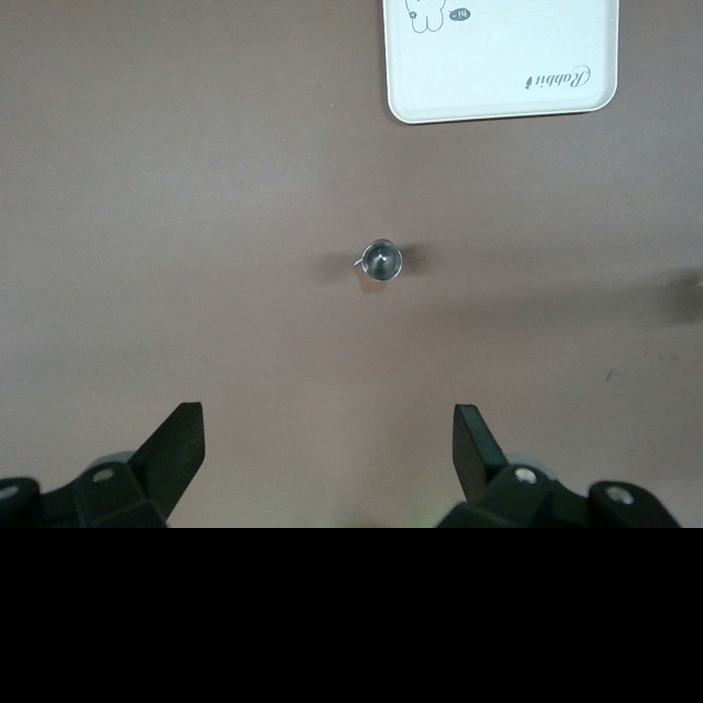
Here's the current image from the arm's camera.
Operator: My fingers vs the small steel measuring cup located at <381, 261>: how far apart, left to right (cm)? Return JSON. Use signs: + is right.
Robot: {"right_cm": 4.3}
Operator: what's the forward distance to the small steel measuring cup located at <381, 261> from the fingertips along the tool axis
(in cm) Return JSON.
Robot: {"estimate_cm": 36.7}
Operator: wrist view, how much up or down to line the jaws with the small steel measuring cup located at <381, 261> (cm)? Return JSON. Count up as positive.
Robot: {"up_cm": 3.9}
